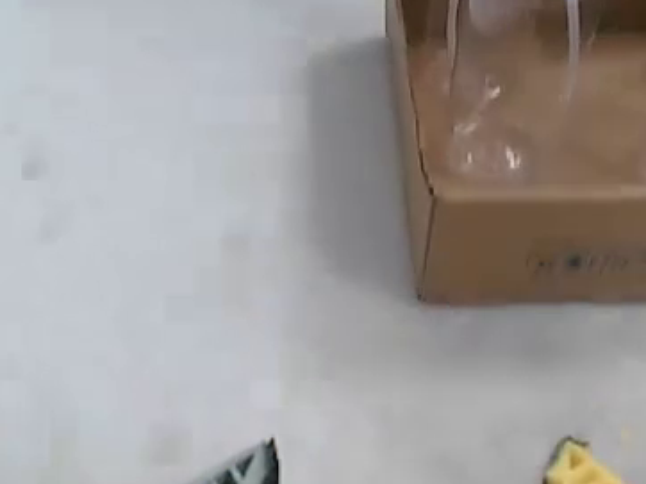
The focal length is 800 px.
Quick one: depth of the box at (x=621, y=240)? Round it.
It's about 25 cm away.
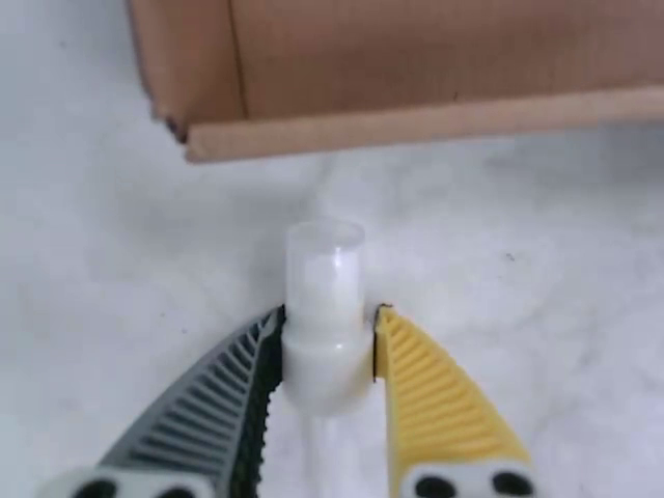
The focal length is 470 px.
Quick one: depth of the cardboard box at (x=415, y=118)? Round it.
It's about 6 cm away.
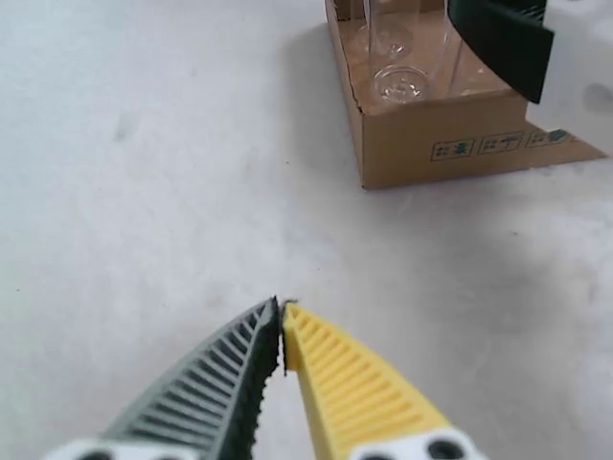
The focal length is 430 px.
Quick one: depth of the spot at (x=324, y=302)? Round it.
It's about 19 cm away.
